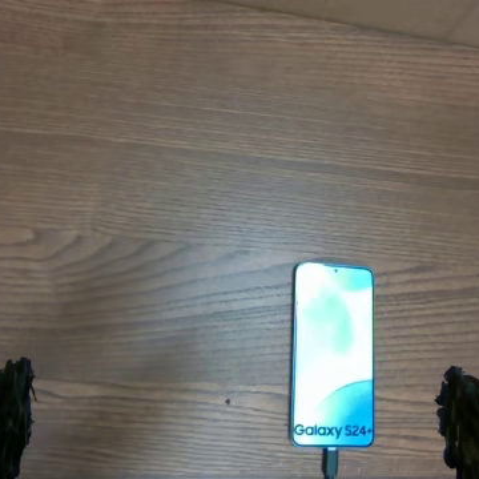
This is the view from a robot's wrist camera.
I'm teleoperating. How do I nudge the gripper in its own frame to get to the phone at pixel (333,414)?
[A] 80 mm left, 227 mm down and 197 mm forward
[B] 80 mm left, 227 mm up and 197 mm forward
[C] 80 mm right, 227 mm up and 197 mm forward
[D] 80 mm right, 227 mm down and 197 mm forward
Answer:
D
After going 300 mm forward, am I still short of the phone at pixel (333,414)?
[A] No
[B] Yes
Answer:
A
